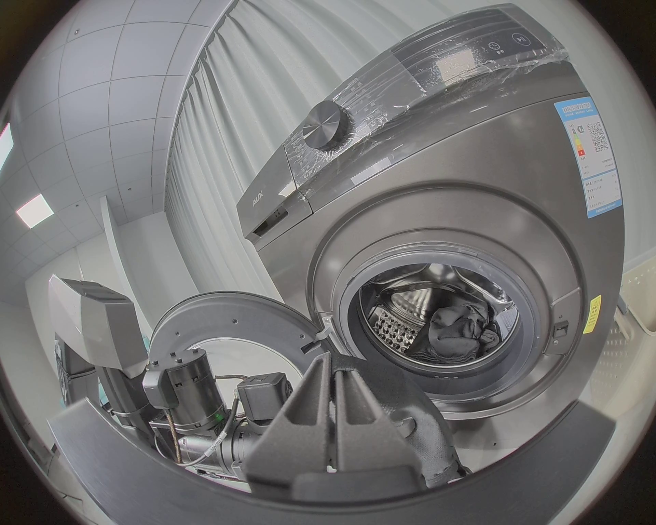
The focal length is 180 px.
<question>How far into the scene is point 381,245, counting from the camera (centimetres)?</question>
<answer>22.7 centimetres</answer>
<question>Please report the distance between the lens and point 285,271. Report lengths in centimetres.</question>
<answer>35.8 centimetres</answer>
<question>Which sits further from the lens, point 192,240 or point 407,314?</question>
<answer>point 192,240</answer>
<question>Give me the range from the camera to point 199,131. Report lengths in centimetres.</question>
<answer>124.4 centimetres</answer>
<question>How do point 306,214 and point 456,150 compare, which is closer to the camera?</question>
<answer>point 456,150</answer>
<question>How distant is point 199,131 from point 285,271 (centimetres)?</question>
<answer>195.6 centimetres</answer>
